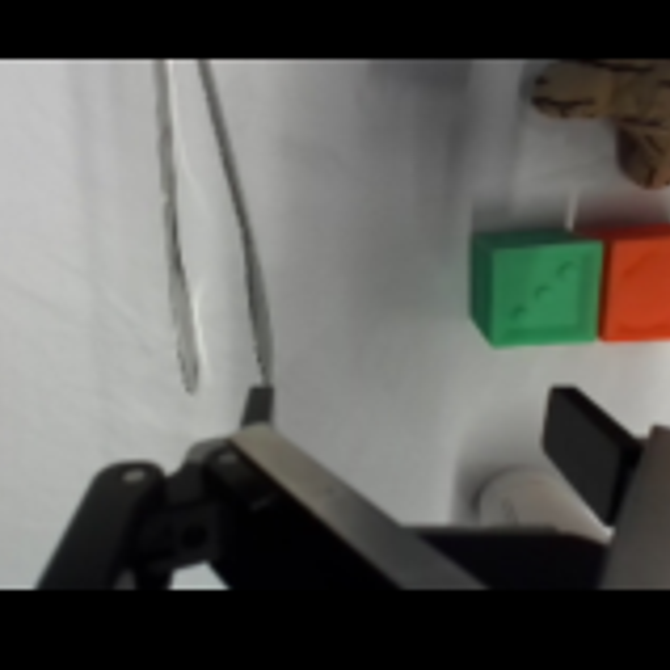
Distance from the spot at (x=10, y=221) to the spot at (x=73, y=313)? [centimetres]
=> 7.1 centimetres
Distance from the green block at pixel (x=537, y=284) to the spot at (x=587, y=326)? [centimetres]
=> 3.6 centimetres
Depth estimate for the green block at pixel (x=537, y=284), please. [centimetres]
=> 27.0 centimetres
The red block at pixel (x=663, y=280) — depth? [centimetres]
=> 27.0 centimetres
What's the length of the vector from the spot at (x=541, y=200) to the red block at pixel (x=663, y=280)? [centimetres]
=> 8.0 centimetres
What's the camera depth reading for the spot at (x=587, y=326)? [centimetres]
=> 27.6 centimetres
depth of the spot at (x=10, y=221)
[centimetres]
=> 32.2 centimetres
